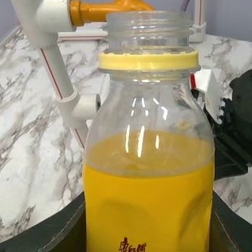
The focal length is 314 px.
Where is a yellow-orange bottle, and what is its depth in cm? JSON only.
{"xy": [146, 222], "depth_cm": 8.9}
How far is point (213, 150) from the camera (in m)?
0.105
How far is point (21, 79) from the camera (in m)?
0.718
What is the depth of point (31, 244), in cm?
7.7
